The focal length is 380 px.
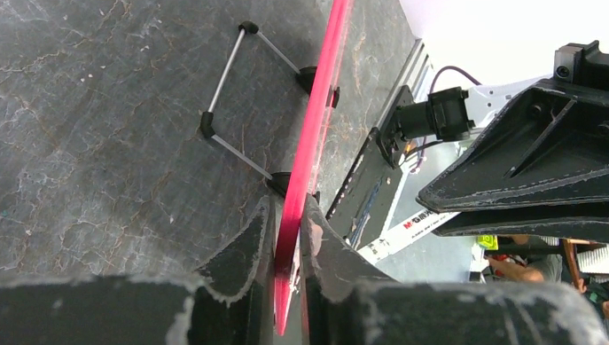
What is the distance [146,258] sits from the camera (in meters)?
0.305

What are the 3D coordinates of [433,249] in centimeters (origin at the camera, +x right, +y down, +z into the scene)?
(26.1, 15.5, 78.8)

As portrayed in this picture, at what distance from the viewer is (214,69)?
0.385 metres

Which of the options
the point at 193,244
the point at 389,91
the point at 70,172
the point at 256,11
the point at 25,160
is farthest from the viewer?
the point at 389,91

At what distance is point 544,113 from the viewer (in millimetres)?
185

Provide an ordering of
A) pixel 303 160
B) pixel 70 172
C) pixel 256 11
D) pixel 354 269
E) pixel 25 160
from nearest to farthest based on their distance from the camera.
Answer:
pixel 354 269, pixel 303 160, pixel 25 160, pixel 70 172, pixel 256 11

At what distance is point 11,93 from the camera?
0.242 meters

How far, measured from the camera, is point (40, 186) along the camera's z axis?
0.251 metres

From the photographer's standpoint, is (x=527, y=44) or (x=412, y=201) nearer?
(x=412, y=201)

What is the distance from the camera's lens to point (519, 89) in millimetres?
555

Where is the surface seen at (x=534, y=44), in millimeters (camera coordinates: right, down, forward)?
(494, -275, 825)

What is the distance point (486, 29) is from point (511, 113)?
0.773 meters

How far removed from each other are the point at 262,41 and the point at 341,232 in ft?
0.893

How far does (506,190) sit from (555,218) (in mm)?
25

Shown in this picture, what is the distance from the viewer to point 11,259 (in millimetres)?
234

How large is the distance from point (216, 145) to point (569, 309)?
0.362 m

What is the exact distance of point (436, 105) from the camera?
0.644m

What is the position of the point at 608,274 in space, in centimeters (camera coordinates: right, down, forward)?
(197.6, 66.1, 256.0)

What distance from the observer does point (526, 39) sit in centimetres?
82.3

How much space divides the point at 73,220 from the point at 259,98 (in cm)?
23.4

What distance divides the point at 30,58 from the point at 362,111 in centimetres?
46.8

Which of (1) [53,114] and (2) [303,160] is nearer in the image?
(2) [303,160]
